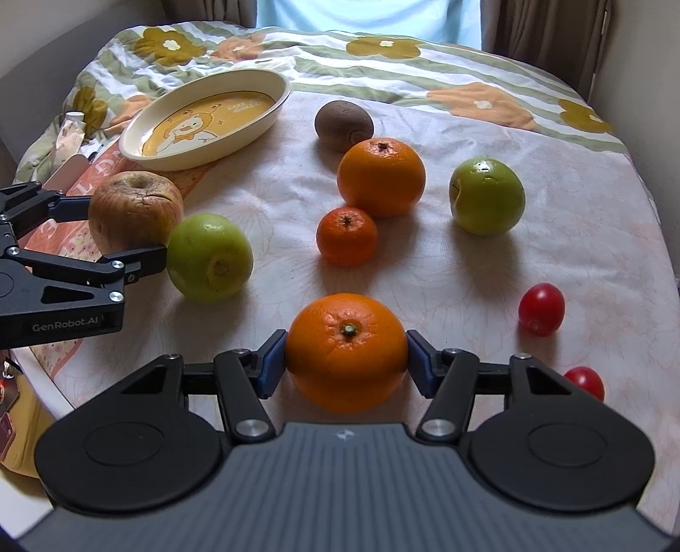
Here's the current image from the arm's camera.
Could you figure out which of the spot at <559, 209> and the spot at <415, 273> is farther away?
The spot at <559, 209>.
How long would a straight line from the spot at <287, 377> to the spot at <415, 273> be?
Roughly 10.0 centimeters.
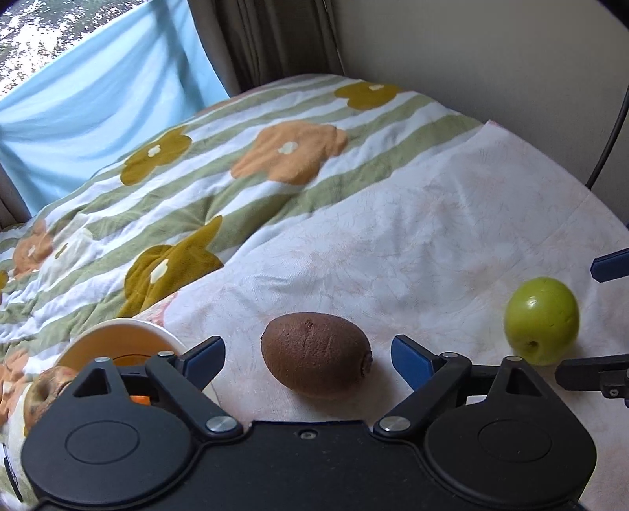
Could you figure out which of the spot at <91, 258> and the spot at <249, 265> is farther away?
The spot at <91, 258>.
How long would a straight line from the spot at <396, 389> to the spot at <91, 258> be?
Roughly 74.6 centimeters.
